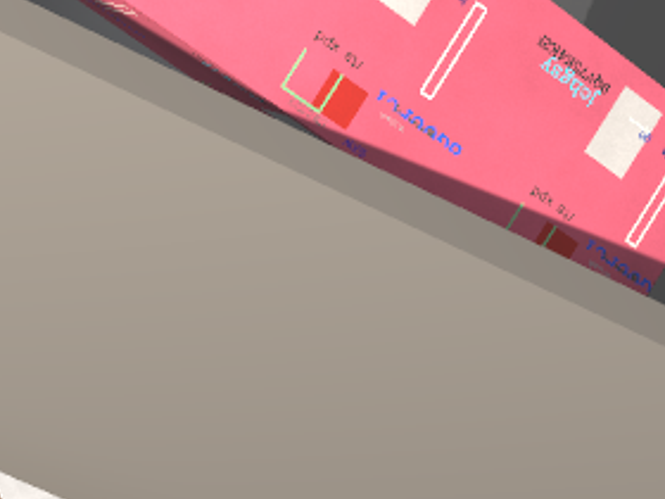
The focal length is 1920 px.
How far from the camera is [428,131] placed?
543 mm

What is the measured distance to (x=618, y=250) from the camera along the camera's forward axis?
1.878 feet

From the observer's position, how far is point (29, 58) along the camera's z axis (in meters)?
0.495

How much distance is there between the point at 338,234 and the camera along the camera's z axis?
52.4cm

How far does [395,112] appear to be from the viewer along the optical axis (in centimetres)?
53.8

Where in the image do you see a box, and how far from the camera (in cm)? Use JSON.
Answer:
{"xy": [378, 27], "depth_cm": 53.1}

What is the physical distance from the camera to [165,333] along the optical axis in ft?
1.905

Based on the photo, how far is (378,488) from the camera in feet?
2.044
